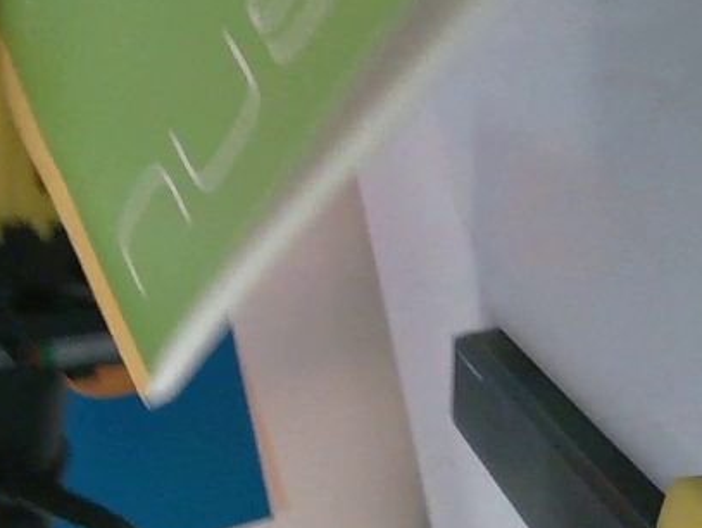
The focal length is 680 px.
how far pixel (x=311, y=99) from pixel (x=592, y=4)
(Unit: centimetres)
approx. 22.9 cm
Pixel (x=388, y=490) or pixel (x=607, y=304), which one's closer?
pixel (x=607, y=304)
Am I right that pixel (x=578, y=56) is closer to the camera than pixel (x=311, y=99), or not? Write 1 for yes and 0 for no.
0
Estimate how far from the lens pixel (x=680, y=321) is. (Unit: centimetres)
approx. 25.8 cm
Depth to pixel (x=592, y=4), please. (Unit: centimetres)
approx. 26.9 cm
